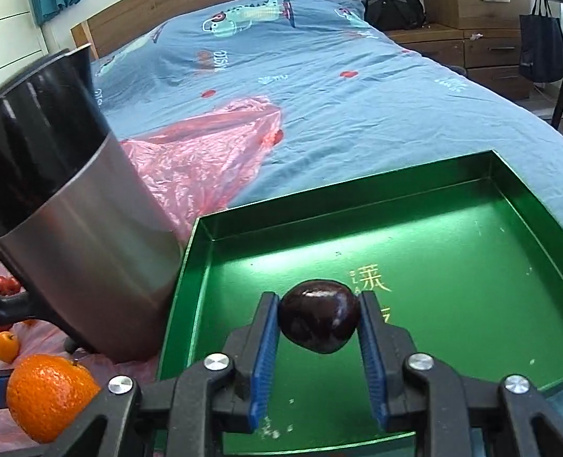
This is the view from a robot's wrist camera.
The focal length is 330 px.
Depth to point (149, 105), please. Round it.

about 89 cm

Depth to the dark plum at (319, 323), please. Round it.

about 10 cm

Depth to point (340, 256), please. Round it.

about 26 cm

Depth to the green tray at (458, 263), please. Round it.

about 22 cm

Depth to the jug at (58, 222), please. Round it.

about 17 cm

